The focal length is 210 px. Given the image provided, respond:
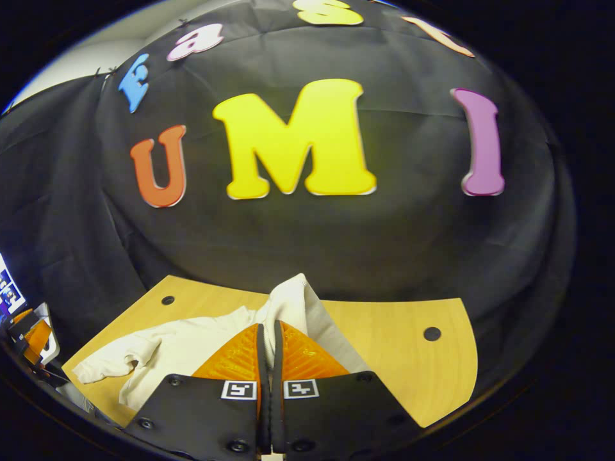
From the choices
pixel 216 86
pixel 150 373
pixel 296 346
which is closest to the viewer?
pixel 296 346

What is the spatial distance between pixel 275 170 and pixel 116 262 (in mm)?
946

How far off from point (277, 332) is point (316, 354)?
3.4 centimetres

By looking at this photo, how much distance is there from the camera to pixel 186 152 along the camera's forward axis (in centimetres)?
46.8

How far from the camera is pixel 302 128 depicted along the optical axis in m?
0.407

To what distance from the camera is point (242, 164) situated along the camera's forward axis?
1.536 ft

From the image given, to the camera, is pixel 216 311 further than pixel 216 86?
Yes

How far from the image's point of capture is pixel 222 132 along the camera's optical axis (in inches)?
17.24

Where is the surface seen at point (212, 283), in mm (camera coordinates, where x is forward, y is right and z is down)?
(687, -350, 230)

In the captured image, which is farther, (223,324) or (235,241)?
(235,241)

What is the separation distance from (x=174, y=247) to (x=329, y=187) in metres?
0.598

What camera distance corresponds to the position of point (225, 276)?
65.7 centimetres

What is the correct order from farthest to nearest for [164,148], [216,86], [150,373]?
[164,148] > [216,86] > [150,373]

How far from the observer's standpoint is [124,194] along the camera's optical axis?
58.2 centimetres

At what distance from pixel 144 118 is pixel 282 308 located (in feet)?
2.480

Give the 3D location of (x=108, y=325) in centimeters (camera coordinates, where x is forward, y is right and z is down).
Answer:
(38.0, -66.9, 38.5)

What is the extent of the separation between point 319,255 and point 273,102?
45.2 centimetres

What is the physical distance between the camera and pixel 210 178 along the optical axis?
50.0cm

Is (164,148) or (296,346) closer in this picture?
(296,346)

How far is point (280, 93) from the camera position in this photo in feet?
1.236

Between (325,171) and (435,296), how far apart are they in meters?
0.543

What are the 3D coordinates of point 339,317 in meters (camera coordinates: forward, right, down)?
(0.520, 0.099, 0.270)

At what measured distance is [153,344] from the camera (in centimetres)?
35.2
